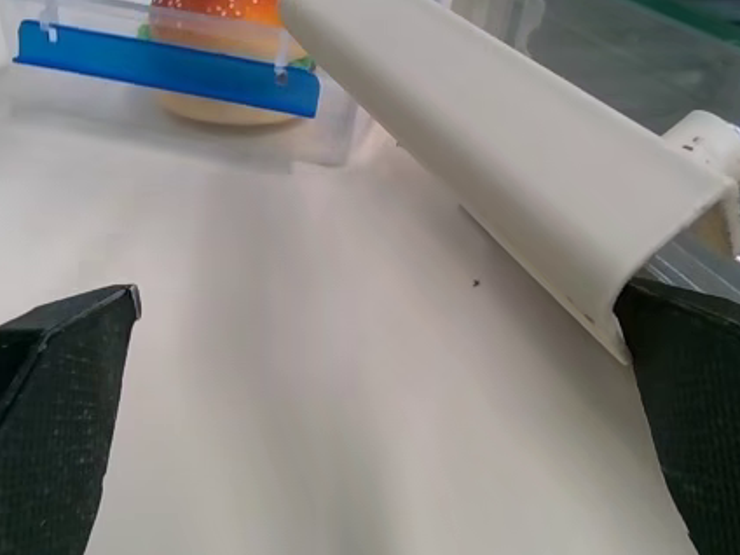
Distance of the surface at <384, 294> relative to the surface at <356, 435>, in centimeters? Answer in JSON.
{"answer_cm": 7.2}
The surface at <629, 145> — depth, in centimeters? Answer in JSON.
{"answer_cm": 10.4}
For this image, determine the depth of the surface at <356, 435>. Report lengths in centimeters. Answer in JSON.
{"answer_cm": 21.3}
depth of the surface at <449, 86>
Report lengths in centimeters. Answer in JSON.
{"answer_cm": 12.6}
Estimate the camera's range to the surface at <110, 182>. Report lengths in centimeters. Answer in JSON.
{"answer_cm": 31.4}
Please report the distance between the lens and the surface at <384, 294>. Report lengths in centimeters. Answer in JSON.
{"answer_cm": 27.1}
i need the depth for the surface at <707, 154>
Report lengths in centimeters. Answer in JSON.
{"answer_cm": 11.3}
